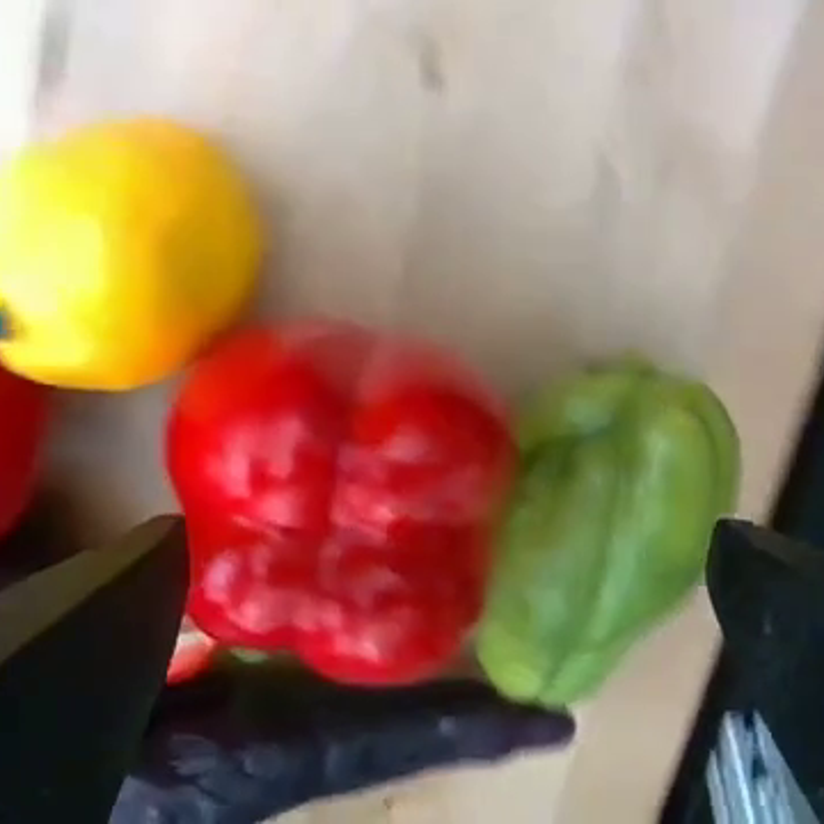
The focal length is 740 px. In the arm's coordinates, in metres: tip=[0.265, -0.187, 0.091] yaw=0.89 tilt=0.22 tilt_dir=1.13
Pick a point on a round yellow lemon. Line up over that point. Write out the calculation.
Round yellow lemon: pixel (108, 248)
Spot straight below the gripper: (373, 471)
Error right in the image ≈ -0.046 m
Error up in the image ≈ 0.041 m
Image right, in the arm's axes = (cos(yaw), sin(yaw)) = (cos(0.89), sin(0.89)) = (0.629, 0.777)
Image up, in the arm's axes = (-sin(yaw), cos(yaw)) = (-0.777, 0.629)
Move = error right * image right + error up * image up = -0.046 * (0.629, 0.777) + 0.041 * (-0.777, 0.629) = (-0.061, -0.010) m
Goal = tip + move = (0.265, -0.187) + (-0.061, -0.010) = (0.204, -0.197) m
Distance to move = sqrt((-0.061)^2 + (-0.010)^2) = 0.062 m
Lined up already (within 0.02 m)? 0.062 >= 0.02, so no
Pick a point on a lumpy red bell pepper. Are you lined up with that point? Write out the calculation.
Lumpy red bell pepper: pixel (335, 532)
Spot straight below the gripper: (373, 471)
Error right in the image ≈ -0.007 m
Error up in the image ≈ -0.013 m
Image right, in the arm's axes = (cos(yaw), sin(yaw)) = (cos(0.89), sin(0.89)) = (0.629, 0.777)
Image up, in the arm's axes = (-sin(yaw), cos(yaw)) = (-0.777, 0.629)
Move = error right * image right + error up * image up = -0.007 * (0.629, 0.777) + (-0.013) * (-0.777, 0.629) = (0.006, -0.014) m
Goal = tip + move = (0.265, -0.187) + (0.006, -0.014) = (0.271, -0.201) m
Distance to move = sqrt(0.006^2 + (-0.014)^2) = 0.015 m
Lined up (within 0.02 m)? 0.015 < 0.02, so yes
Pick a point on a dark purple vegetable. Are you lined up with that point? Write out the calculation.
Dark purple vegetable: pixel (351, 729)
Spot straight below the gripper: (373, 471)
Error right in the image ≈ 0.004 m
Error up in the image ≈ -0.096 m
Image right, in the arm's axes = (cos(yaw), sin(yaw)) = (cos(0.89), sin(0.89)) = (0.629, 0.777)
Image up, in the arm's axes = (-sin(yaw), cos(yaw)) = (-0.777, 0.629)
Move = error right * image right + error up * image up = 0.004 * (0.629, 0.777) + (-0.096) * (-0.777, 0.629) = (0.077, -0.057) m
Goal = tip + move = (0.265, -0.187) + (0.077, -0.057) = (0.342, -0.244) m
Distance to move = sqrt(0.077^2 + (-0.057)^2) = 0.096 m
Lined up (within 0.02 m)? 0.096 >= 0.02, so no
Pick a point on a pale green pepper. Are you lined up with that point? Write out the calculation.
Pale green pepper: pixel (609, 527)
Spot straight below the gripper: (373, 471)
Error right in the image ≈ 0.068 m
Error up in the image ≈ -0.032 m
Image right, in the arm's axes = (cos(yaw), sin(yaw)) = (cos(0.89), sin(0.89)) = (0.629, 0.777)
Image up, in the arm's axes = (-sin(yaw), cos(yaw)) = (-0.777, 0.629)
Move = error right * image right + error up * image up = 0.068 * (0.629, 0.777) + (-0.032) * (-0.777, 0.629) = (0.068, 0.033) m
Goal = tip + move = (0.265, -0.187) + (0.068, 0.033) = (0.333, -0.154) m
Distance to move = sqrt(0.068^2 + 0.033^2) = 0.076 m
Lined up (within 0.02 m)? 0.076 >= 0.02, so no
